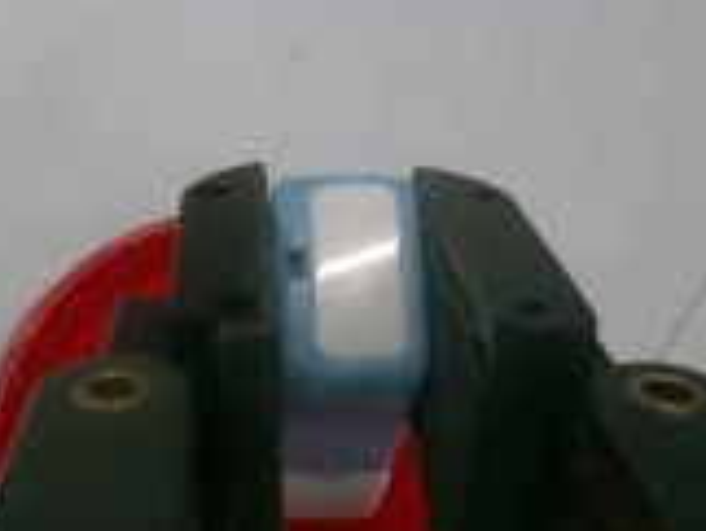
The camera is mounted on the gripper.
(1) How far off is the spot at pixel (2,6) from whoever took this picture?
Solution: 18.4 centimetres or so.
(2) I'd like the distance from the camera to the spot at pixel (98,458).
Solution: I'd estimate 6.8 centimetres.
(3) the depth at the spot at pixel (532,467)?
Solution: Estimated at 8.8 centimetres.
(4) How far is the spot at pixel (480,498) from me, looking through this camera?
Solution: 8.9 centimetres.
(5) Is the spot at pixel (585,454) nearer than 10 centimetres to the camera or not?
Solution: Yes.
